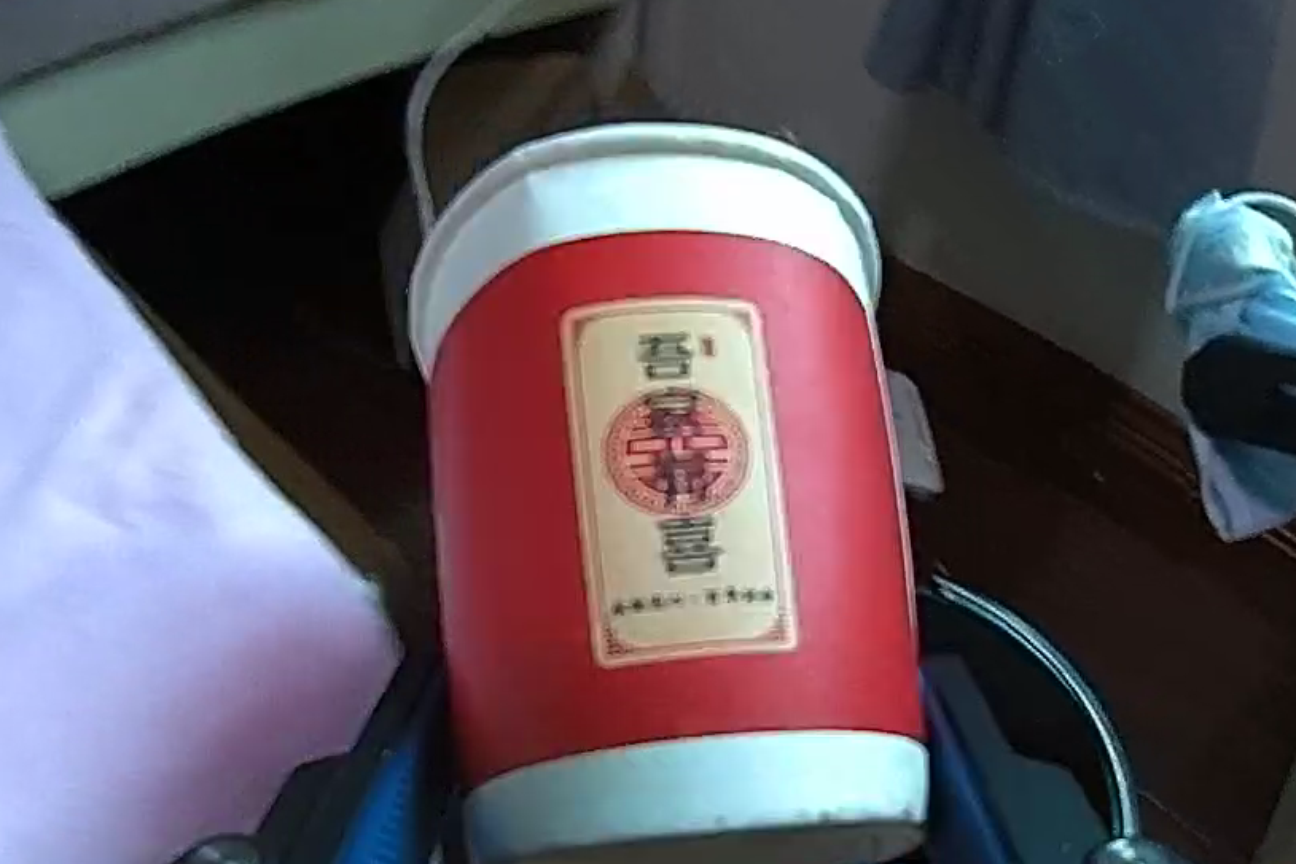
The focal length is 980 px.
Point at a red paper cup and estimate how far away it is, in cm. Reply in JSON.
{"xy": [663, 452], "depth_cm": 9.6}
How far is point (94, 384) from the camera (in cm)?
20.4
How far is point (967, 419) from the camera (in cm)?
91.8
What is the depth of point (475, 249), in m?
0.115
